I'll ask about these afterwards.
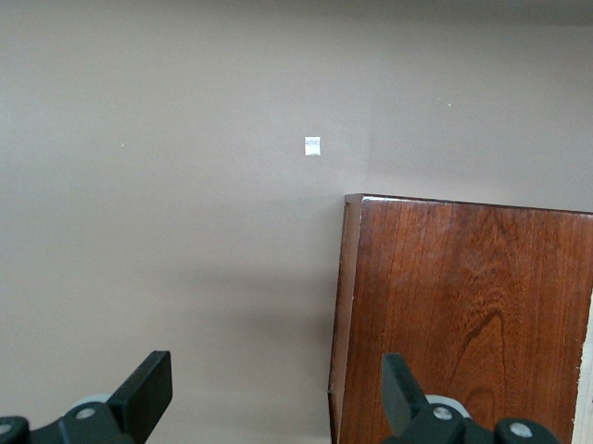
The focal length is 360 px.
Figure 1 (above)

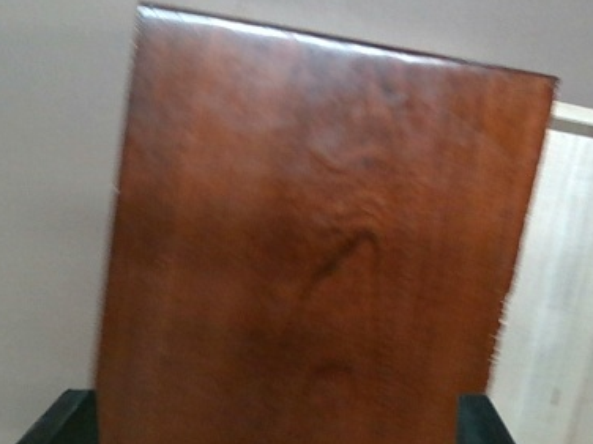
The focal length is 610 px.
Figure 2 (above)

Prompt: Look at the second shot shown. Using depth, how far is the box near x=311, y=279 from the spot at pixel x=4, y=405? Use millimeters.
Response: roughly 415 millimeters

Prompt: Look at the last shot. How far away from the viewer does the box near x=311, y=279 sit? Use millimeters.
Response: The depth is 389 millimeters.

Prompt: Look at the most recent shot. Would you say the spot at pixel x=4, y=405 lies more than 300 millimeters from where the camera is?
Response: yes

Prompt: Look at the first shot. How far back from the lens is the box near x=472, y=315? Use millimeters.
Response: I'd estimate 388 millimeters.

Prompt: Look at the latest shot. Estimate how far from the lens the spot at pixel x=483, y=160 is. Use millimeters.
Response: I'd say 373 millimeters.

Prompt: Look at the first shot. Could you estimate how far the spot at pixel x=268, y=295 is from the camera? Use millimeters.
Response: I'd estimate 602 millimeters.

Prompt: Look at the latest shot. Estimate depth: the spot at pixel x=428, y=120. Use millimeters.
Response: The spot at pixel x=428, y=120 sits about 367 millimeters away.

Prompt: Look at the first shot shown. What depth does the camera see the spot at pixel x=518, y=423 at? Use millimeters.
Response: It's about 95 millimeters away.

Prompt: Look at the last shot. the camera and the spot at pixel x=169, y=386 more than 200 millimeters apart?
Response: yes

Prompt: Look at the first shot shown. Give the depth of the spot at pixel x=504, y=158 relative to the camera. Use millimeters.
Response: I'd say 578 millimeters.

